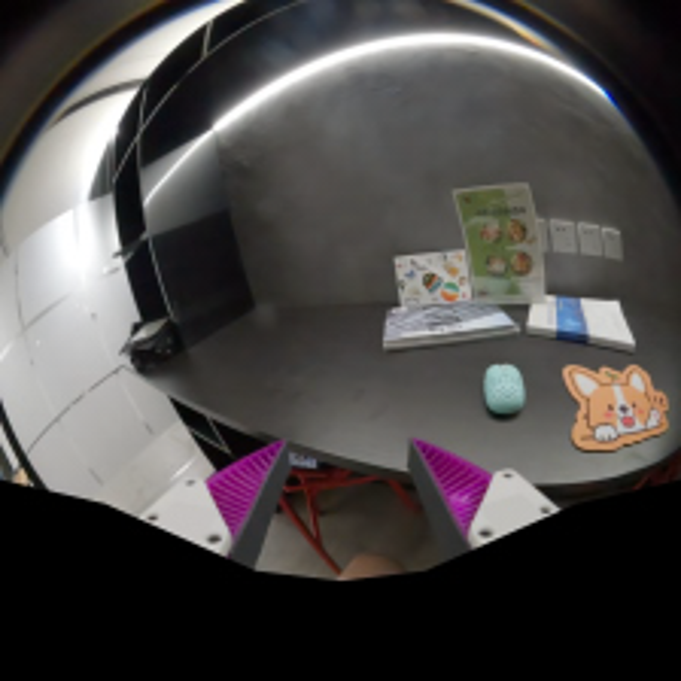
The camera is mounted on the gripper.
[INFO] farther target (the dark round table seen at 335,366, the small pale-green mouse seen at 503,387): dark round table
[INFO] front-most of the point at 399,530, the open illustrated booklet seen at 448,296: open illustrated booklet seen at 448,296
[INFO] the upright picture card seen at 497,229 distance to camera (m): 0.534
[INFO] the point at 390,253 depth estimate (m): 0.778
[INFO] the dark monitor seen at 190,269 distance to camera (m): 0.857
